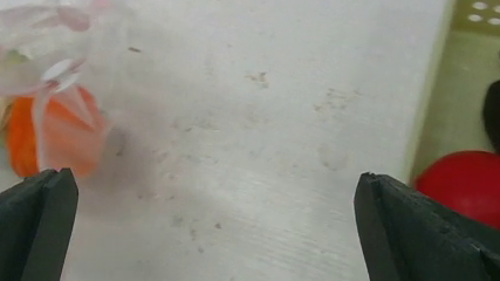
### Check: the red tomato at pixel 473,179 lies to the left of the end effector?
No.

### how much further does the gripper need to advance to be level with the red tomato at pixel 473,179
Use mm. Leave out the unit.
80

